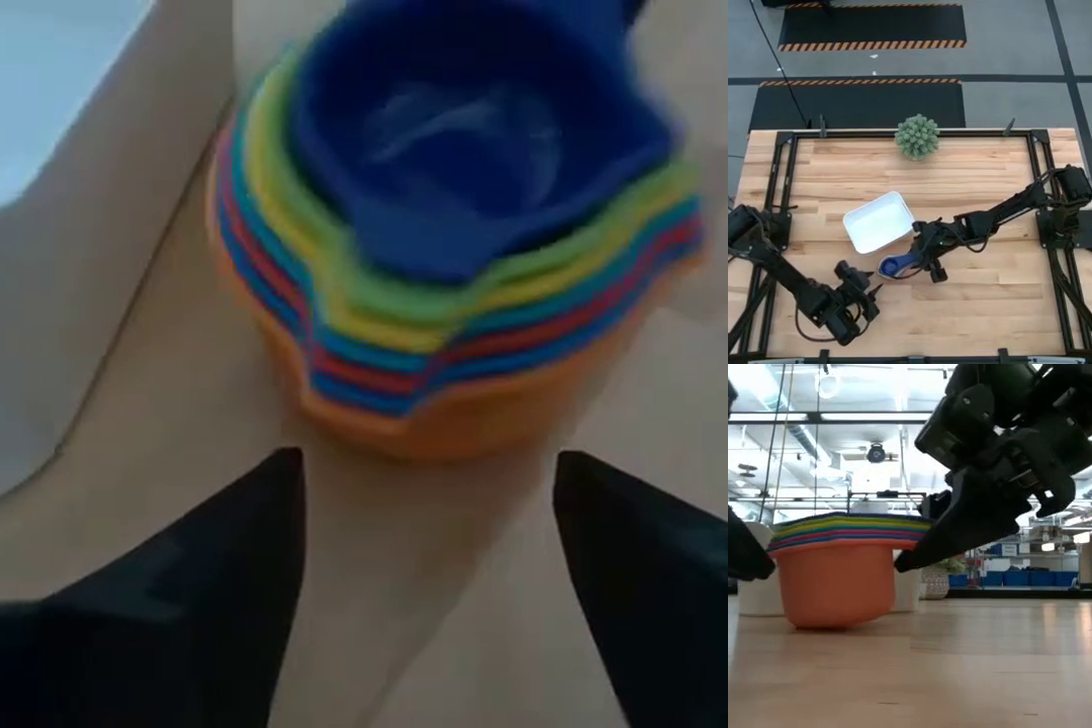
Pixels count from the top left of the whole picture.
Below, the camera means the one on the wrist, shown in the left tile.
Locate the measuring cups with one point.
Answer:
[452, 223]

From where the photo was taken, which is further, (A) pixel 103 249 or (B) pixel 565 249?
(A) pixel 103 249

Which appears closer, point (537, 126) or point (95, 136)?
point (537, 126)

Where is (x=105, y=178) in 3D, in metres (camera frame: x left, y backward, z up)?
(0.058, -0.148, 0.042)

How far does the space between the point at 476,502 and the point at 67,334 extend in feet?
0.313

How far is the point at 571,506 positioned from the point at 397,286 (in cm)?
4.2

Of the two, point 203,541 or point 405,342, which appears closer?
point 203,541

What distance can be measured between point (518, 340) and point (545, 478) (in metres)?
0.051

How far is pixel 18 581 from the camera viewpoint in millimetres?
125

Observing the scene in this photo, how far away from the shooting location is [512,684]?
0.121 m

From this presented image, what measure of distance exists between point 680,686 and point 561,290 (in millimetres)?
58

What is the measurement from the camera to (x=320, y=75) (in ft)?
0.370

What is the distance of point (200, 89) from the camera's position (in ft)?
0.639

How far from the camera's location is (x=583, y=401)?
0.515 feet

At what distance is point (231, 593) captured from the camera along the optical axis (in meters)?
0.067

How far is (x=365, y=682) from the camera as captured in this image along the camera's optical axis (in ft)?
0.393

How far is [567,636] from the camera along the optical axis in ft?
0.415

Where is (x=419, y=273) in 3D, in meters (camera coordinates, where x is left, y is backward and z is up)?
(-0.008, -0.095, 0.013)
